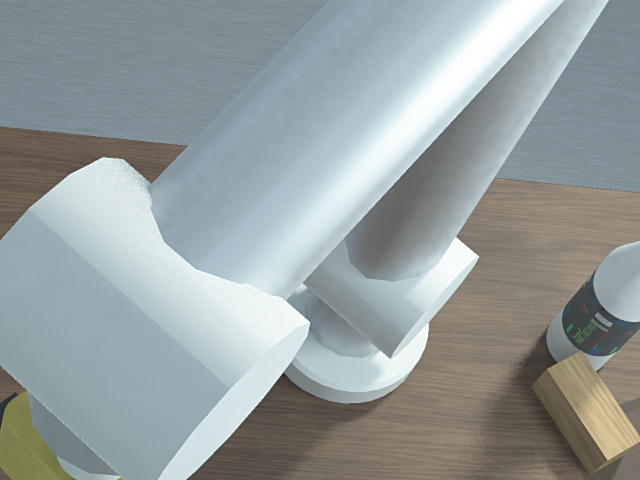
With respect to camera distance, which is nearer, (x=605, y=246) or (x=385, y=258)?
(x=385, y=258)

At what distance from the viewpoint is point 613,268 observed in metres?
1.137

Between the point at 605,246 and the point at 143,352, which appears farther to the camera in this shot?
the point at 605,246

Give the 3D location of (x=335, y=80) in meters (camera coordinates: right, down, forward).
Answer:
(0.007, -0.070, 0.616)

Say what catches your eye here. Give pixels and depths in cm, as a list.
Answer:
- block (586, 412): 119.3 cm

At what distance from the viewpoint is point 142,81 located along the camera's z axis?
2.262 meters

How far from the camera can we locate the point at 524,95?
85.2 centimetres

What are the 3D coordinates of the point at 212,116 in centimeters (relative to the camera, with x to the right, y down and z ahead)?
(-17.3, -19.8, 225.8)

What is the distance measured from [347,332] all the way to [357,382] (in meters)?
0.054

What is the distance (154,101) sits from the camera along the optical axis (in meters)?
2.249

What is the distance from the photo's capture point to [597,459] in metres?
1.191

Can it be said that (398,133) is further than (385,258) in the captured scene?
No

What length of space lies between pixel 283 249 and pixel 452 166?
32.9 cm

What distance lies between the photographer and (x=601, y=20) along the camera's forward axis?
251.4 cm

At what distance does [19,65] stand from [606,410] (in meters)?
1.327

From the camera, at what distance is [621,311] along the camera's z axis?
3.760ft

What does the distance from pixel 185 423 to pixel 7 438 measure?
199mm

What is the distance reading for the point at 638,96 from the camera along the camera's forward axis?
2452 millimetres
